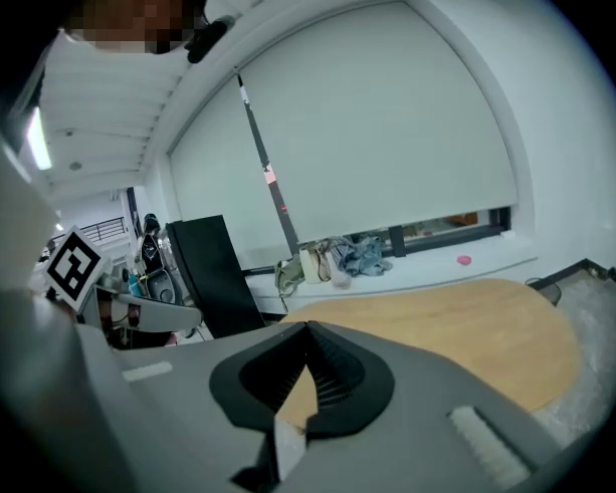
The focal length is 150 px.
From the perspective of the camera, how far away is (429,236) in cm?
102.0

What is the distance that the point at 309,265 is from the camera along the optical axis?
1.007 meters

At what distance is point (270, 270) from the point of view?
1540 millimetres

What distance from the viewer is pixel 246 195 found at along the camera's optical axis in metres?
1.278

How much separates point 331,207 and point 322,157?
0.362 metres

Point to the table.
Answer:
[455,325]

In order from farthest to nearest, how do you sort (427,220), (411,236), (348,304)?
(411,236) > (427,220) > (348,304)

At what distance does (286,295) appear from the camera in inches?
42.86

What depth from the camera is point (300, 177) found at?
108.1 cm

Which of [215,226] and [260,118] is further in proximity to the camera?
[260,118]

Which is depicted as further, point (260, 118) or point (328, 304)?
point (260, 118)

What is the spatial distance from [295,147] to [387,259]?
3.478 feet

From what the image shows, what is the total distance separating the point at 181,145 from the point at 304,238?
7.180ft

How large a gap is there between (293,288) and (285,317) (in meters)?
0.471

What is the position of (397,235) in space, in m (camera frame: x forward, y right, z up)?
(0.923, 0.597, 0.074)

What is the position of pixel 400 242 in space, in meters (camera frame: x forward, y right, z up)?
(0.926, 0.622, 0.027)

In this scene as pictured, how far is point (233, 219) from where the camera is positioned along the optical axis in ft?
4.675

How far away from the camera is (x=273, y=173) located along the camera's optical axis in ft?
3.848
